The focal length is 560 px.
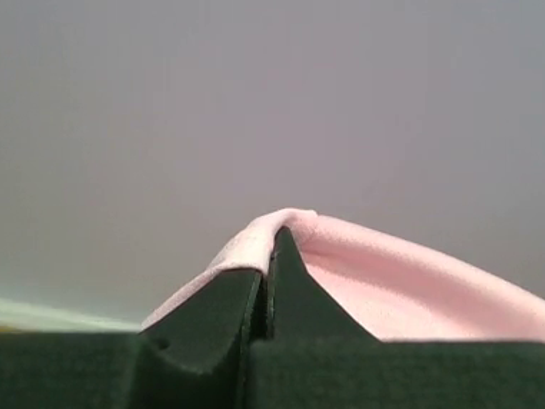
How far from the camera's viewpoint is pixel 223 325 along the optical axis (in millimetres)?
84

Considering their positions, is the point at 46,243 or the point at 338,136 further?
the point at 46,243

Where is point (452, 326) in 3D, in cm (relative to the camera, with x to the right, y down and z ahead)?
(6.0, 4.0, 18.6)

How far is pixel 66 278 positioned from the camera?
2.401ft

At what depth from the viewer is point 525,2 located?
1.738ft

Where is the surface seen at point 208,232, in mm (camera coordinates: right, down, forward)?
(-79, 34, 705)

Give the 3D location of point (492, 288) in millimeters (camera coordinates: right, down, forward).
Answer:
(73, 28, 184)

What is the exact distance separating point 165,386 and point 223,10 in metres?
0.51

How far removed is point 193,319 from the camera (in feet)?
0.28

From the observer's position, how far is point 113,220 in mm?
676

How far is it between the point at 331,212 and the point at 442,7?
0.929 ft

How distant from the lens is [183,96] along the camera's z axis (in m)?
0.57

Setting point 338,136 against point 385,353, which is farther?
point 338,136

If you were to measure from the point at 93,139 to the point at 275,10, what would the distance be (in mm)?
237

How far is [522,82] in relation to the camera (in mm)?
595

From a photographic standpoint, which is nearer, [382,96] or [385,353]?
[385,353]

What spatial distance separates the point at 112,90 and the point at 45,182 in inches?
5.71

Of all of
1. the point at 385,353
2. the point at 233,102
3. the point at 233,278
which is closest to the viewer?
the point at 385,353

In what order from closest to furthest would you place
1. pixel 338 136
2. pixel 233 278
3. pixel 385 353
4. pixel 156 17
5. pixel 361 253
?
1. pixel 385 353
2. pixel 233 278
3. pixel 361 253
4. pixel 156 17
5. pixel 338 136

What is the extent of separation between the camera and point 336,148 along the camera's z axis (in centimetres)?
63.5

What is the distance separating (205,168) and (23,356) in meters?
0.61

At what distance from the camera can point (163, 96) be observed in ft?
1.86

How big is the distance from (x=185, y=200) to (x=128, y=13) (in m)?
0.24
